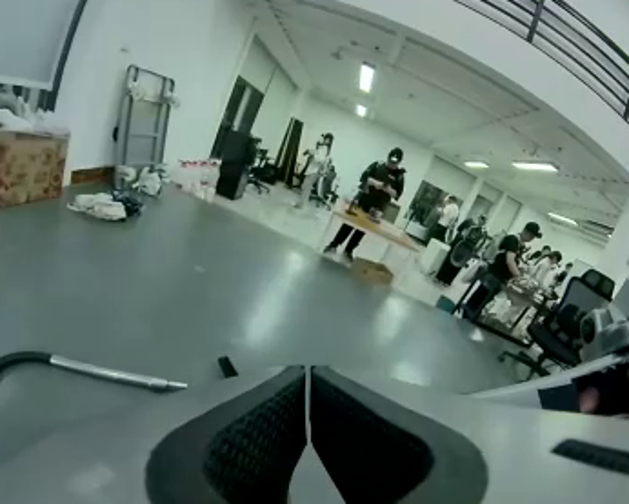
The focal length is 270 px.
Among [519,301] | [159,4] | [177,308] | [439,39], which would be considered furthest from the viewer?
[519,301]

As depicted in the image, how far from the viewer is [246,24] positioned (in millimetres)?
2831

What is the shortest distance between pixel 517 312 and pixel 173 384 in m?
3.668

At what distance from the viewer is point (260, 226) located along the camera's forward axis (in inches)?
110.15

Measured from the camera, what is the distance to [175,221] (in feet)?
6.748

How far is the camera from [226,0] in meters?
2.239

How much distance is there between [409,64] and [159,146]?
3238 mm

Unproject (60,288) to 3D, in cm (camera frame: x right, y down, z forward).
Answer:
(-111.1, 17.5, 93.9)

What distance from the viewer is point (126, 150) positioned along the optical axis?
6.580 feet

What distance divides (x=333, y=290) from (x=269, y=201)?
10.481 feet

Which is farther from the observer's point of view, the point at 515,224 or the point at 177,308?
the point at 515,224

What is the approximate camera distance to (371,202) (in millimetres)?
3362

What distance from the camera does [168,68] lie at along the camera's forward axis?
209.3cm

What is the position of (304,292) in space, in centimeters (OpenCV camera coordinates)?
(-6.9, 28.5, 193.5)

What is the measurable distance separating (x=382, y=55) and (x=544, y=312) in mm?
3694

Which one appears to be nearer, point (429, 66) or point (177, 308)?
point (177, 308)

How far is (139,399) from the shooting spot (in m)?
0.752

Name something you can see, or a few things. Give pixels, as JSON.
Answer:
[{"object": "cardboard box", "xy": [13, 159]}]
